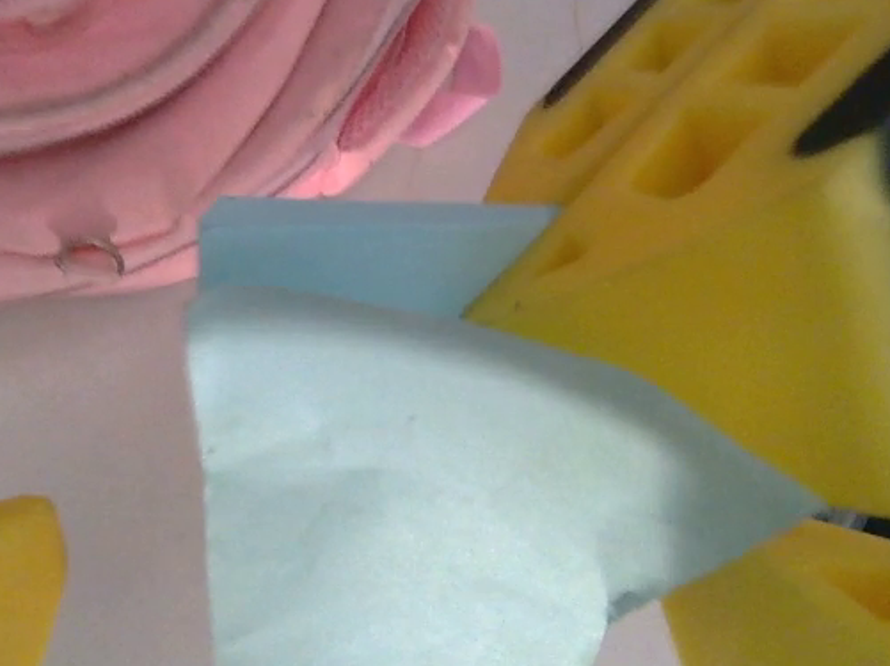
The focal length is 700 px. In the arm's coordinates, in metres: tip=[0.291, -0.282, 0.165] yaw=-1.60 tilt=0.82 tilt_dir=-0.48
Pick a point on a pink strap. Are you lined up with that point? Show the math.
Pink strap: at (476, 75)
Going straight down, the gripper lands at: (357, 530)
Error right in the picture ≈ 0.110 m
Error up in the picture ≈ 0.160 m
Picture right, in the arm's axes = (cos(yaw), sin(yaw)) = (cos(-1.60), sin(-1.60)) = (-0.029, -1.000)
Picture up, in the arm's axes = (-sin(yaw), cos(yaw)) = (1.000, -0.029)
Move = error right × picture right + error up × picture up = 0.110 × (-0.029, -1.000) + 0.160 × (1.000, -0.029) = (0.157, -0.115) m
Target = tip + move = (0.291, -0.282) + (0.157, -0.115) = (0.448, -0.397) m
Distance to move = √(0.157² + (-0.115)²) = 0.195 m
Lined up (within 0.02 m)? 0.195 ≥ 0.02, so no
